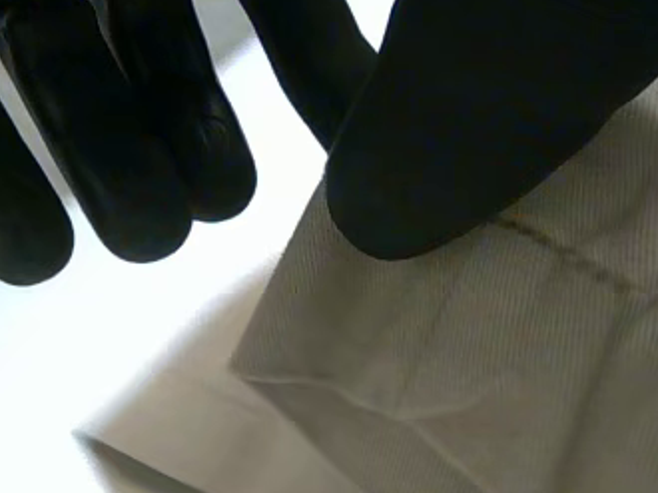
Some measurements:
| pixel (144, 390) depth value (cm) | 34.3 |
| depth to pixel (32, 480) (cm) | 33.2 |
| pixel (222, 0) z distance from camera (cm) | 68.9 |
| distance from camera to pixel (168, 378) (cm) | 34.0 |
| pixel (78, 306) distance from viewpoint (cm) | 45.3 |
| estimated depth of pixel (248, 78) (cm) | 62.5 |
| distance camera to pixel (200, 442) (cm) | 29.4 |
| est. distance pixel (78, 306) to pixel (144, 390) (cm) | 13.2 |
